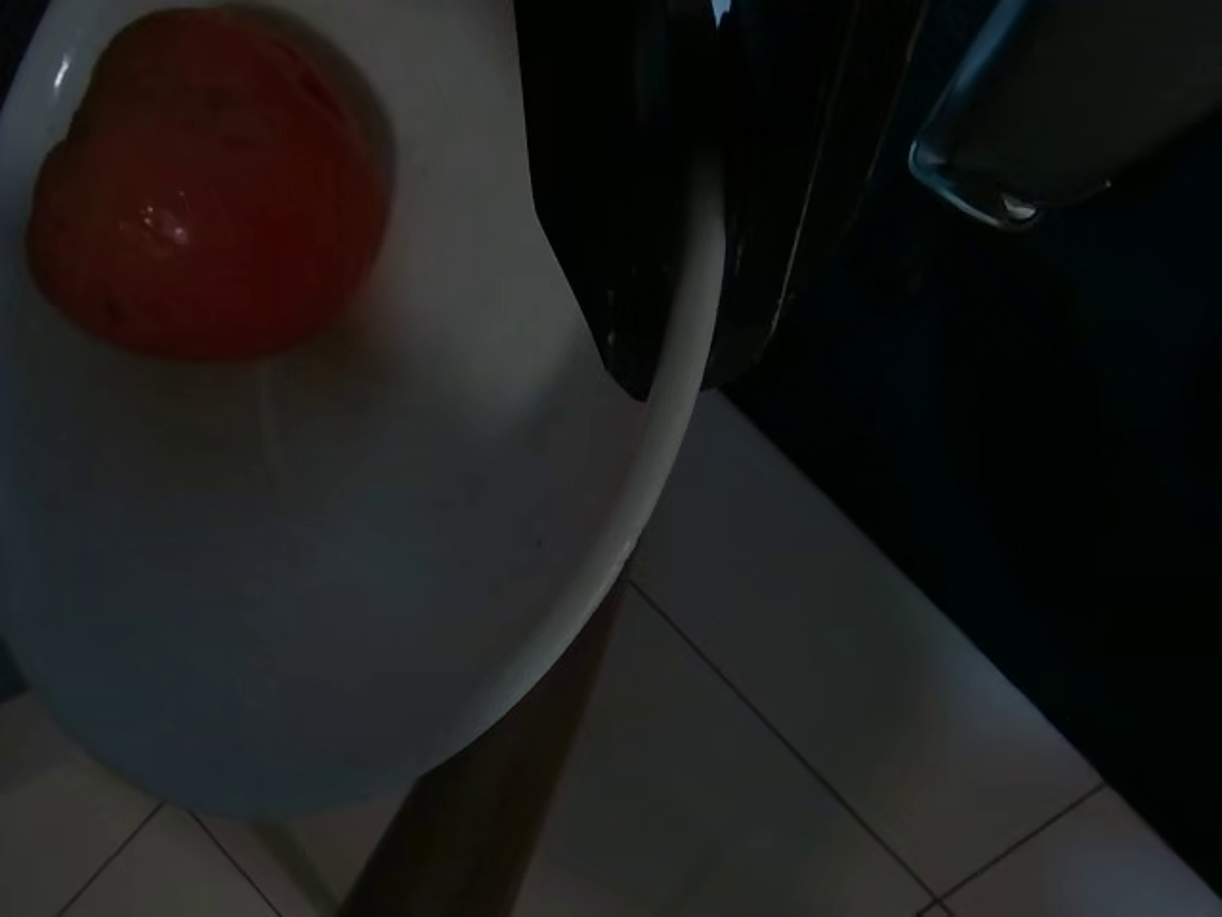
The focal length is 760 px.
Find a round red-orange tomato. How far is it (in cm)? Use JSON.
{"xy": [205, 228], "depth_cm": 11.8}
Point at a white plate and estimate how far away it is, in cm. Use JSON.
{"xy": [291, 574], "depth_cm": 13.1}
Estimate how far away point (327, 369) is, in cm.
14.4
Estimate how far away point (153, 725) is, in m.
0.112
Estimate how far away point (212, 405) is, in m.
0.148
